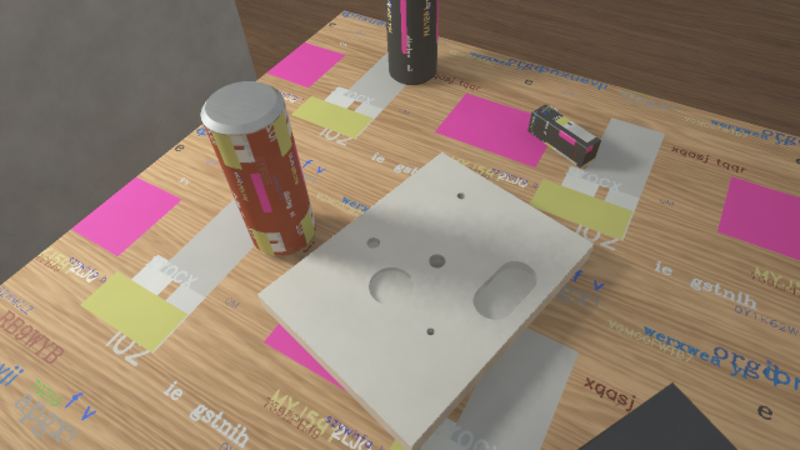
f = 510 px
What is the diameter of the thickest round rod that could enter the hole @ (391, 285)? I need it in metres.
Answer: 0.03m
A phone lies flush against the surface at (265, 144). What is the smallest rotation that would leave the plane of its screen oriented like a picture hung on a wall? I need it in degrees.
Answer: 0 degrees
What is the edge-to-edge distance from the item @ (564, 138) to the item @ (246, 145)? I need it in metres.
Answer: 0.23m
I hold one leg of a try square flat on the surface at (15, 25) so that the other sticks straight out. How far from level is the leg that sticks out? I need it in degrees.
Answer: 0 degrees
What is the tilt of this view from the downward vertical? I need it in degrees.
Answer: 39 degrees
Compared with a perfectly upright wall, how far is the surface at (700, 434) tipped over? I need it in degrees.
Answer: 90 degrees
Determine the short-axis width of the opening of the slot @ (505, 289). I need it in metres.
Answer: 0.03m
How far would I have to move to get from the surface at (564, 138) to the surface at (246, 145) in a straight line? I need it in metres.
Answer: 0.28m
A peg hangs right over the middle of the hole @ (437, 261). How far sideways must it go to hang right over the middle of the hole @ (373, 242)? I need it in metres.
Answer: 0.05m
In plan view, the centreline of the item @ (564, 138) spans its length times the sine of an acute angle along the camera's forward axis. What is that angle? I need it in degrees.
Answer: 54 degrees
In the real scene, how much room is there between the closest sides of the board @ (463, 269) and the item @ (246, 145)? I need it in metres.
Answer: 0.02m
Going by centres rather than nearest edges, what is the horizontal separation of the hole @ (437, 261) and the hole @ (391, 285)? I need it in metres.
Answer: 0.04m
